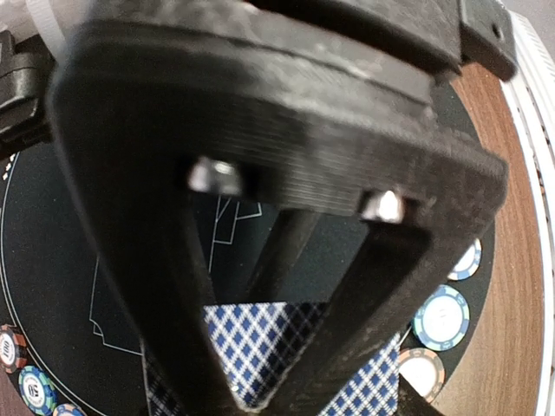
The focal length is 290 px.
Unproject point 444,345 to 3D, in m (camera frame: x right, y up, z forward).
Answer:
(0.097, -0.078, 0.149)

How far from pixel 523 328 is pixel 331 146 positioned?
229 mm

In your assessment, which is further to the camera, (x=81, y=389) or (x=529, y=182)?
(x=529, y=182)

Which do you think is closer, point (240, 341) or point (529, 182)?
point (240, 341)

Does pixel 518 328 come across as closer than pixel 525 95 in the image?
Yes

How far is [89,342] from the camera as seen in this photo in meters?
0.159

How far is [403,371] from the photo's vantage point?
0.479 ft

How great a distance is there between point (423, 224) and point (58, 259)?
0.789 feet

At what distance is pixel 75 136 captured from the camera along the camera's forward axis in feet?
0.078

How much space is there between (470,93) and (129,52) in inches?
11.13

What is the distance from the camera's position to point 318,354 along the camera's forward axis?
49 millimetres

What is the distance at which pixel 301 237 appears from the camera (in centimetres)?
10.8

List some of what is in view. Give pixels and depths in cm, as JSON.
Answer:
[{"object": "point", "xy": [252, 404], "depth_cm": 5.6}]

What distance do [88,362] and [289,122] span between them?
8.60 inches

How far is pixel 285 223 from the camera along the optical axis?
108 millimetres

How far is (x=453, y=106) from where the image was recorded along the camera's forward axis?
206mm

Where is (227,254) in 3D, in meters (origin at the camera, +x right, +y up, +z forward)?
(-0.035, -0.023, 0.176)

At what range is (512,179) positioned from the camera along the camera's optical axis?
189 mm
